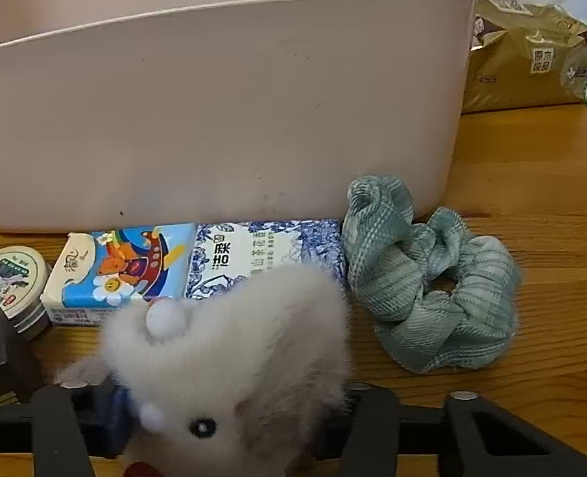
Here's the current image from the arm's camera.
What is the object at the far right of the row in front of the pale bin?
a fabric scrunchie

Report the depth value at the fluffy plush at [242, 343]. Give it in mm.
103 millimeters

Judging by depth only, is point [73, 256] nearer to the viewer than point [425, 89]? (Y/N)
N

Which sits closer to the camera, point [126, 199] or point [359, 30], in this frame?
point [359, 30]

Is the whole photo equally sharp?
No, the nearby gripper and toy look softer than the items behind them.

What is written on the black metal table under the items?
The surface under the items is not black metal; it is brown with a wood grain.

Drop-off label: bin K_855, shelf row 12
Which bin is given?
K_855

